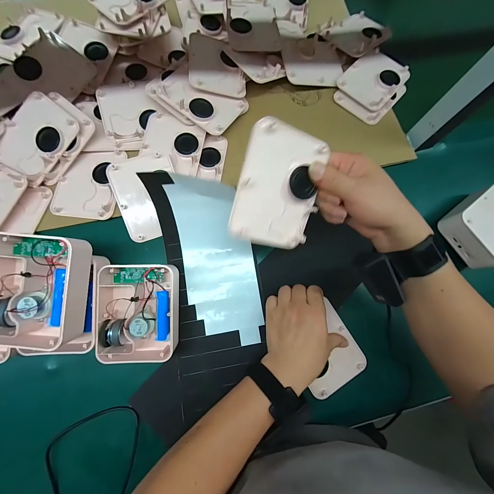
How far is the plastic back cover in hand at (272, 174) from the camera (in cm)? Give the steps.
Edges: (292, 126), (263, 245)
Physical size: about 13.9 cm
Apparent size = sqrt((292 - 263)^2 + (245 - 126)^2) = 122 px
Focal length: about 240 px
Depth = focal length * physical size / apparent size = 240 * 13.9 / 122 = 27.3 cm
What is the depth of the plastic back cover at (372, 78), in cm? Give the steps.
Edges: (393, 59), (355, 100)
Physical size: about 10.7 cm
Apparent size = sqrt((393 - 355)^2 + (100 - 59)^2) = 56 px
Depth = focal length * physical size / apparent size = 240 * 10.7 / 56 = 45.9 cm
